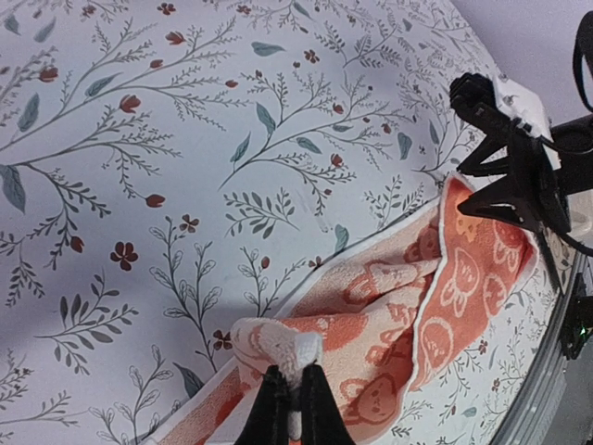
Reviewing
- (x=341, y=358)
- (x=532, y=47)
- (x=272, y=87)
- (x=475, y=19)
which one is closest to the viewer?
(x=341, y=358)

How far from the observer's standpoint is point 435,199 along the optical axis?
11.60 inches

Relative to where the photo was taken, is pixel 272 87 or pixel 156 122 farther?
pixel 272 87

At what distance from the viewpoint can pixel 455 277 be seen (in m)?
0.251

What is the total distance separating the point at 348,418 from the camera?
0.625 feet

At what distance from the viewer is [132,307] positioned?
165 mm

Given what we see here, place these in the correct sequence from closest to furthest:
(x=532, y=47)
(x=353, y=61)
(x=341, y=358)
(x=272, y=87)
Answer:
1. (x=341, y=358)
2. (x=272, y=87)
3. (x=353, y=61)
4. (x=532, y=47)

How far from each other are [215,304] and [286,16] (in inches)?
10.90

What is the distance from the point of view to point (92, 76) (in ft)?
0.598

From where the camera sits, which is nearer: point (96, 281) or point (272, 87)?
point (96, 281)

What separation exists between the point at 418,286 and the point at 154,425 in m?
0.214

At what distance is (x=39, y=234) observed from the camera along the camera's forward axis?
0.148m

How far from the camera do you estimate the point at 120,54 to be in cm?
19.5

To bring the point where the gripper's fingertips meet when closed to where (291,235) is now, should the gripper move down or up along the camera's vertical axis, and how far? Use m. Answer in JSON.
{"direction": "up", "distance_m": 0.040}

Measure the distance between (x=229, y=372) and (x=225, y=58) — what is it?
233 mm

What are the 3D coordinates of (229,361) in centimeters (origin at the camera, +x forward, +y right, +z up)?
(18.1, -4.0, -8.9)

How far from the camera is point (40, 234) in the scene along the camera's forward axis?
14.9 cm

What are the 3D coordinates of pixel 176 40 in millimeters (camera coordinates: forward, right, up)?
(218, -96, 145)

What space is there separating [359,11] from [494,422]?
1.743 feet

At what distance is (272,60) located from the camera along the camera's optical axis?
0.830ft

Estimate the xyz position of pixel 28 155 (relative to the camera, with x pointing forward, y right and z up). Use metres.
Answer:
(0.153, -0.173, 0.041)

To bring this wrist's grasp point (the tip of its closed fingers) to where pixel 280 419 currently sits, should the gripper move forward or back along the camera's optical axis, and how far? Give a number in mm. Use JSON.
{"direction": "back", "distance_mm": 24}

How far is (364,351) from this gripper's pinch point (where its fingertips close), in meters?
0.127

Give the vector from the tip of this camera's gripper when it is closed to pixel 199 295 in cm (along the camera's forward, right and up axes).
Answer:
(9.0, -5.8, 0.5)

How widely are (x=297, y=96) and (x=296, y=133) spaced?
38 mm

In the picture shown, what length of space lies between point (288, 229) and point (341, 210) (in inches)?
1.90

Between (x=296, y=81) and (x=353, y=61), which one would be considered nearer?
(x=296, y=81)
